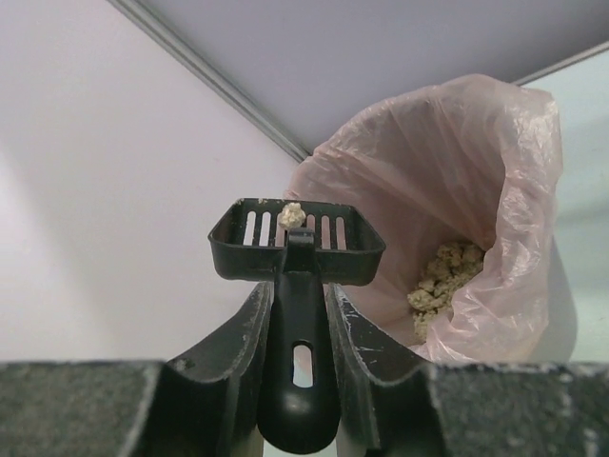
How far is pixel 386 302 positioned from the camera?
1.589ft

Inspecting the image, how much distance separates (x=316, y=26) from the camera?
24.57 inches

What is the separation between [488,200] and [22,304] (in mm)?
525

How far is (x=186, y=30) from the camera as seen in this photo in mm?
661

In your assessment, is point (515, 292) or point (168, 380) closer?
point (168, 380)

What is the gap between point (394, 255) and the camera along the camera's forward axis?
18.33 inches

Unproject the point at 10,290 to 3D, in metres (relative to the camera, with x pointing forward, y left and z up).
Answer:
(0.425, 0.343, -0.068)

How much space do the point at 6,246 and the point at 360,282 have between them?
442 millimetres

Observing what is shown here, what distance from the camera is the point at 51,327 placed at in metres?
0.447

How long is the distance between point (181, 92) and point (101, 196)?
0.260m

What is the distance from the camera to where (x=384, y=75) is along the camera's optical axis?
2.269ft

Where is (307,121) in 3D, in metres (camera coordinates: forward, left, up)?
(0.823, 0.000, 0.244)

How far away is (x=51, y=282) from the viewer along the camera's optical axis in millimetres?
457

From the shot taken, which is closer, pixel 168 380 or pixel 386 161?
pixel 168 380

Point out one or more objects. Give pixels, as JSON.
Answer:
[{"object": "pink liner", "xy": [495, 162]}]

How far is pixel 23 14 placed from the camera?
502 mm

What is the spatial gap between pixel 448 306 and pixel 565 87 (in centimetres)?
37.6

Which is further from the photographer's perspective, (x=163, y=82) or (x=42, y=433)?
(x=163, y=82)
